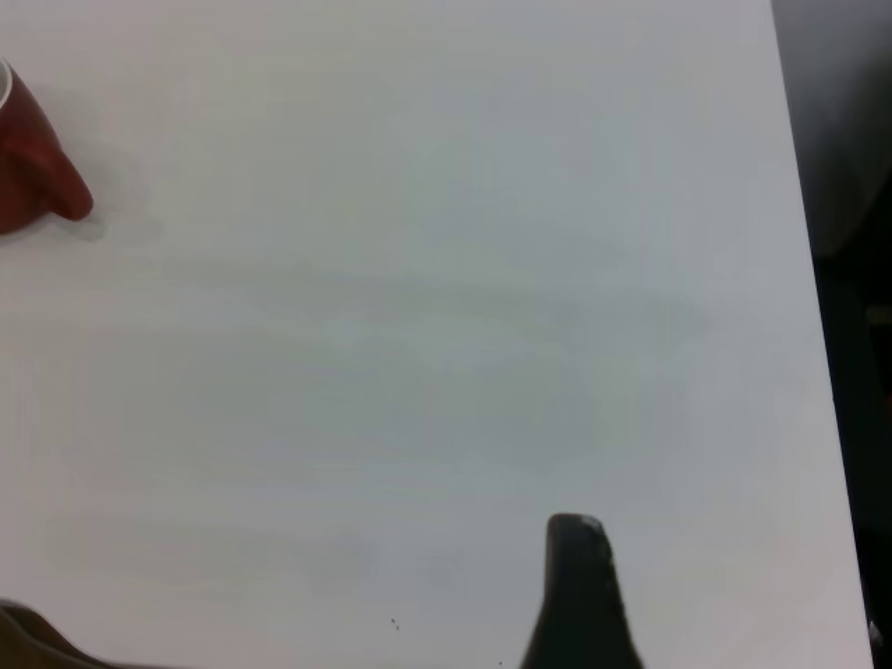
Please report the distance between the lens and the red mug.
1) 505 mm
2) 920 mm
1)
